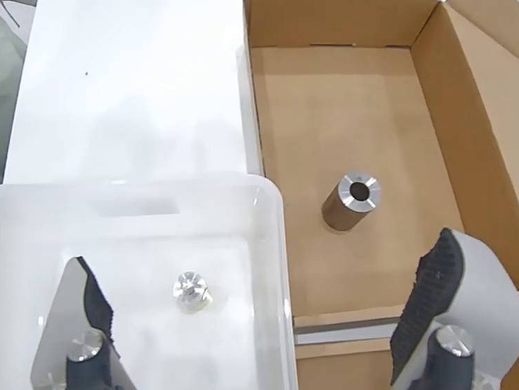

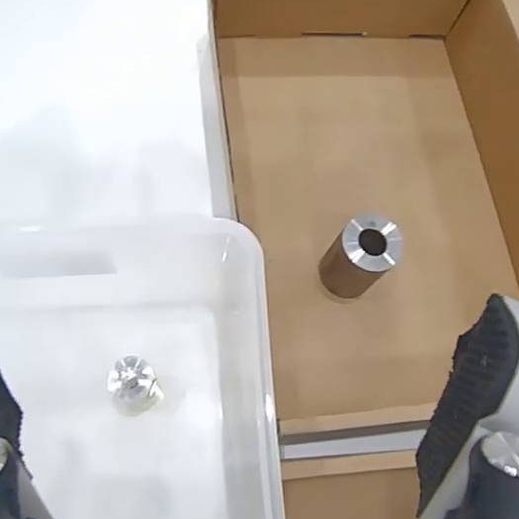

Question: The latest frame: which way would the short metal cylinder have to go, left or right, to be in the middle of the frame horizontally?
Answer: left

